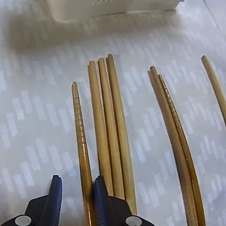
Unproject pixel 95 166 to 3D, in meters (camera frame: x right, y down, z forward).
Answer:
(-0.011, 0.035, 0.131)

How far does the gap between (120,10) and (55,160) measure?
137 millimetres

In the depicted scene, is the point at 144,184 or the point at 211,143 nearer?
the point at 144,184

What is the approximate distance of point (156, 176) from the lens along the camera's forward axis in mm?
140

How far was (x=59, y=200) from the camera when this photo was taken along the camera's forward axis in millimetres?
107

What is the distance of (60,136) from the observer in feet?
0.428

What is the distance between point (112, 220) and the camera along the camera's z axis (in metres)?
0.077

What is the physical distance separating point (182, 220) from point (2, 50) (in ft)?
0.627

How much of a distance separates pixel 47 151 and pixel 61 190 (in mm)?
28

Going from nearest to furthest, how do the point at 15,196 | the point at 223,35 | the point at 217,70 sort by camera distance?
the point at 15,196, the point at 217,70, the point at 223,35

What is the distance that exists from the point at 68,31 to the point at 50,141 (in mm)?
90

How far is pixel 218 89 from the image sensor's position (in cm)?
18.0

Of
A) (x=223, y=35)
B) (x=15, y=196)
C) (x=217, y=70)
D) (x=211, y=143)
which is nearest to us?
(x=15, y=196)

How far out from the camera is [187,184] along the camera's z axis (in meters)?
0.145

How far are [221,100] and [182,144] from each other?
0.067 meters

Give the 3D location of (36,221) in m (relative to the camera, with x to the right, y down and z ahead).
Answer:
(-0.031, 0.045, 0.073)

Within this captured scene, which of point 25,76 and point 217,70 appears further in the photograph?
point 217,70

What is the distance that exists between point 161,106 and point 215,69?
3.32 inches

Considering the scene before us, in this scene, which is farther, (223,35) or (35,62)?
(223,35)

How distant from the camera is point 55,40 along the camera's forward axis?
0.149 m

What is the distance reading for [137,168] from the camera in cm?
13.8

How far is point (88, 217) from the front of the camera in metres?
0.120

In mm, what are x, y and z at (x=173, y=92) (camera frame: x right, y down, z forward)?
(50, -18, 164)
